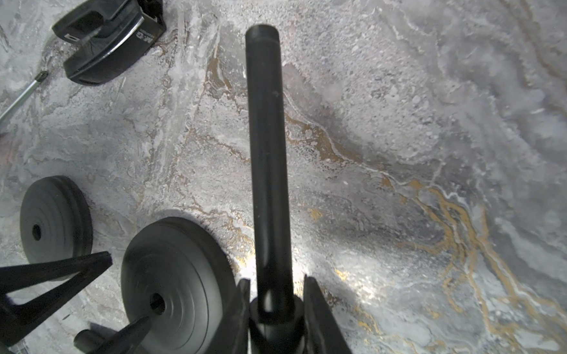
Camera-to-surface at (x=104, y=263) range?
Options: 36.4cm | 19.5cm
19.5cm
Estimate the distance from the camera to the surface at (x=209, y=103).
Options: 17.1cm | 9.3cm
17.1cm
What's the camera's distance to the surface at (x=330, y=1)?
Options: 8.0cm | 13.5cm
13.5cm
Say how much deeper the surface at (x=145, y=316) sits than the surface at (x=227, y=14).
2.4cm
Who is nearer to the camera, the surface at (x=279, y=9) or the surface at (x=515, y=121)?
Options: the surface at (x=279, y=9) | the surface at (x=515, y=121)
the surface at (x=515, y=121)
